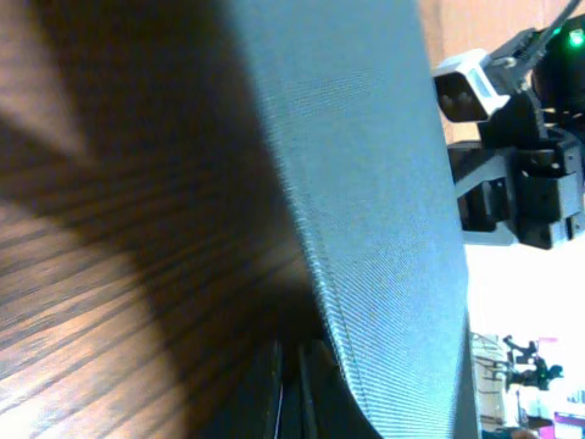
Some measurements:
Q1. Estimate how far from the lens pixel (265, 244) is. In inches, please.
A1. ~8.0 inches

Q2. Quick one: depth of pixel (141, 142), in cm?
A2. ~13.9 centimeters

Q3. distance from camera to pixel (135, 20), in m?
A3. ~0.139 meters

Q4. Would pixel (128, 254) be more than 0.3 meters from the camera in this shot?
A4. No

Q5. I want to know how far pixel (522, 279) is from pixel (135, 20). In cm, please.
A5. ~231.2 centimeters

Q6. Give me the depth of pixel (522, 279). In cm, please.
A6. ~204.3 centimeters

